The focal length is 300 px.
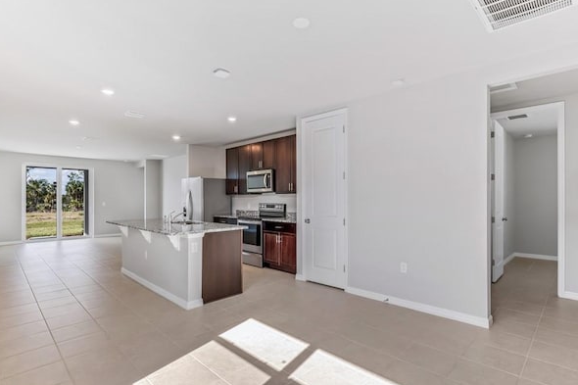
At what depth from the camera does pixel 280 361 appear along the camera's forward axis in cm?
232

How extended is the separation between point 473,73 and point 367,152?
136cm

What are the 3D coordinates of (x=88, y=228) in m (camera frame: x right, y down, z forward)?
(-6.38, 1.16, 9.53)

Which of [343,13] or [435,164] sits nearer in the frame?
[343,13]

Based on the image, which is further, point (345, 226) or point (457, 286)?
point (345, 226)

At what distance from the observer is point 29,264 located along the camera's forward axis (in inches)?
229

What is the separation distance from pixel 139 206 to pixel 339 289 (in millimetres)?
8741

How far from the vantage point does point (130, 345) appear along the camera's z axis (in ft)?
8.42

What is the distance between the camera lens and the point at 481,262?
2.99 meters

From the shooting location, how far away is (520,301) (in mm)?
3690

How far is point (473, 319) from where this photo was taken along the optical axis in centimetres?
299

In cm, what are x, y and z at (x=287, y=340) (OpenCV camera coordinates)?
(-1, 132, 266)

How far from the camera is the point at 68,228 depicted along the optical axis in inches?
362

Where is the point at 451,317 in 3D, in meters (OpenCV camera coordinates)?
(1.69, 1.31, 3.13)

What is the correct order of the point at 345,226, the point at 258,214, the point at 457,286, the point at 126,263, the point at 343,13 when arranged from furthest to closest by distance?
1. the point at 258,214
2. the point at 126,263
3. the point at 345,226
4. the point at 457,286
5. the point at 343,13

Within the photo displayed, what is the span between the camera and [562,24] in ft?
7.44

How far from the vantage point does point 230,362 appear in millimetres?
2299

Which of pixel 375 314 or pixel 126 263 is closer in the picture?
pixel 375 314

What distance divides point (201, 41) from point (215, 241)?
2297mm

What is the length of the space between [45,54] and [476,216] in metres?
4.25

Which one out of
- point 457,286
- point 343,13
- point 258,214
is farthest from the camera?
point 258,214

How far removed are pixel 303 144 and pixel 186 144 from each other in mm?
3565

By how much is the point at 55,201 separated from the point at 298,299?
28.6ft
